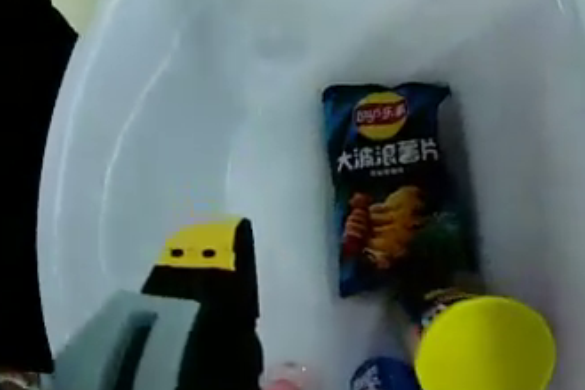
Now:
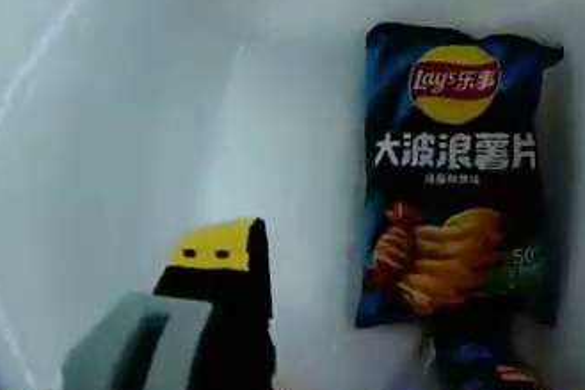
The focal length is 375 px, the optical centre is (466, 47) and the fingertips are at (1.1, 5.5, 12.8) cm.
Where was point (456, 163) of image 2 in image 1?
[388, 162]
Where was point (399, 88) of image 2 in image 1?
[346, 123]
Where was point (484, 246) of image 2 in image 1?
[413, 212]
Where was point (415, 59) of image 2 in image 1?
[354, 104]
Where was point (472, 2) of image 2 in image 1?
[385, 64]
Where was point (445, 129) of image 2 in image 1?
[378, 143]
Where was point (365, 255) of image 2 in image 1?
[339, 235]
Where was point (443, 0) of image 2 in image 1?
[368, 65]
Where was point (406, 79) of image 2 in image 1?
[350, 117]
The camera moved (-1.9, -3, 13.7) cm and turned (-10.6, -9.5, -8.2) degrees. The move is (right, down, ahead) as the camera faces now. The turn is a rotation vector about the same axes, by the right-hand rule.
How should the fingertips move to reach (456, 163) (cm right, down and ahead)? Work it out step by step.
In image 1: (388, 162)
Lens distortion: small
With the camera's turn undone = (388, 162) rotated by (10.6, 9.5, 8.2) degrees = (443, 81)
Shift in y = 81 - 163 = -82 px
Pixels from centre = 81 - 47 = 34 px
Depth = (focal length * move down - pixels from centre * move ahead) / shift = (375 * (-3) - 34 * 13.7) / (-82) = (-1125 - 465.8) / (-82) = -1590.8 / (-82) = 19.4 cm
Right of the camera ~ -0.5 cm
Down from the camera ~ 6.2 cm
Offset = (right, down, depth) - fingertips = (-0.5, 6.2, 19.4) - (1.1, 5.5, 12.8) = (-1.6, 0.7, 6.6) cm
Would the fingertips close on that exact spot? no
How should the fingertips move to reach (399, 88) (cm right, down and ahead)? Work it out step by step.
In image 1: (346, 123)
Lens distortion: too large to triangulate
Depth by eye ~ 22.2 cm
Right of the camera = (x - centre x) * depth / focal length = (399 - 466) * 22.2 / 375 = -4.0 cm
Down from the camera = (y - centre y) * depth / focal length = (88 - 47) * 22.2 / 375 = 2.4 cm
Offset = (right, down, depth) - fingertips = (-4.0, 2.4, 22.2) - (1.1, 5.5, 12.8) = (-5.1, -3.1, 9.4) cm
Would the fingertips close on that exact spot? no
